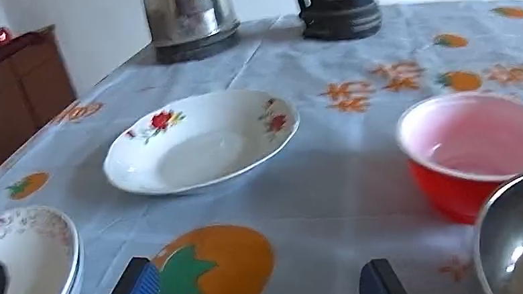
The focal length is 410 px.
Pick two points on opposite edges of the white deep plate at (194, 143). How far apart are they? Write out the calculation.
True size: about 17.9 cm
Edges: (105, 171), (296, 110)
Apparent size = sqrt((296 - 105)^2 + (171 - 110)^2) = 201 px
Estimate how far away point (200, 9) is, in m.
0.661
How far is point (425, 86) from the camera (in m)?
0.419
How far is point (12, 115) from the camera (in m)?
2.021
